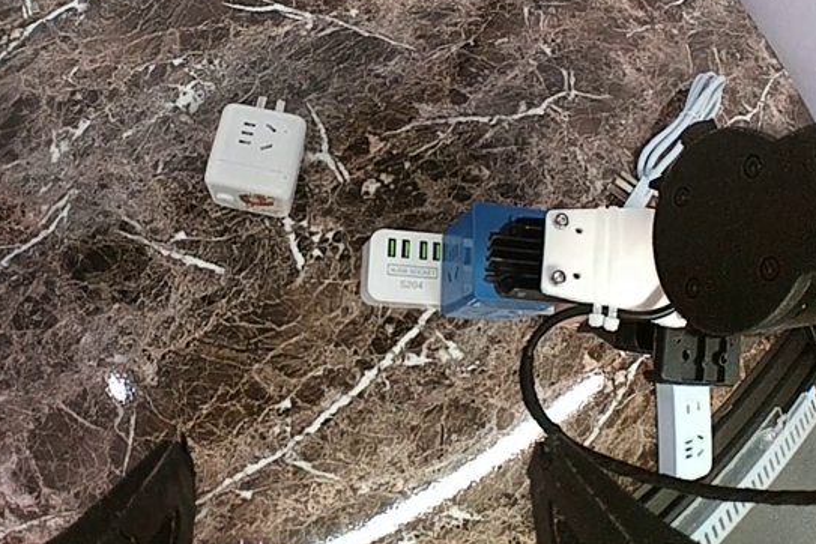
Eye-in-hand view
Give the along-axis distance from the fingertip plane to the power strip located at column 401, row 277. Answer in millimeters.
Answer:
226mm
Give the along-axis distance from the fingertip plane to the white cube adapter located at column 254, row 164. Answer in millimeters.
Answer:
237mm
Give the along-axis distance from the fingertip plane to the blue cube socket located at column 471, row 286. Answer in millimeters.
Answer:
175mm
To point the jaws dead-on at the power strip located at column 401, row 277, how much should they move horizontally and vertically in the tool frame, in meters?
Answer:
0.026m to the right / 0.099m down
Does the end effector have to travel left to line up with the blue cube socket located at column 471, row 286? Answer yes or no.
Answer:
No
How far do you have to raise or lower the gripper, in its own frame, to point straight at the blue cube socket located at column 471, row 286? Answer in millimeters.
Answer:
72mm down
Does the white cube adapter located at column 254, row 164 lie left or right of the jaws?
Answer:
Left
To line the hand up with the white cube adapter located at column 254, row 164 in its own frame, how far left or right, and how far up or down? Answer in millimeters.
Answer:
68mm to the left / 24mm down
